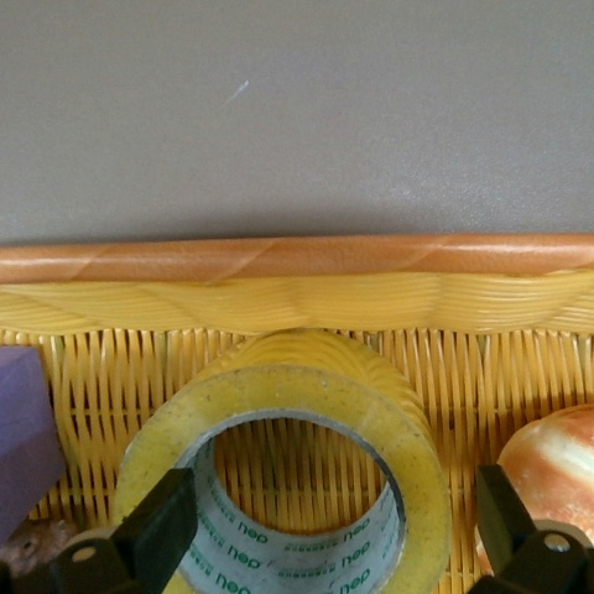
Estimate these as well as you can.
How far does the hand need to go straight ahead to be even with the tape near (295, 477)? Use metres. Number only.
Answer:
0.040
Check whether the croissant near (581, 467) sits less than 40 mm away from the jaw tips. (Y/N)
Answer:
N
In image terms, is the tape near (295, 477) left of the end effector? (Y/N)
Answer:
Y
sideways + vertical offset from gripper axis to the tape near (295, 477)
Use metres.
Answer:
0.021 to the left / 0.022 down
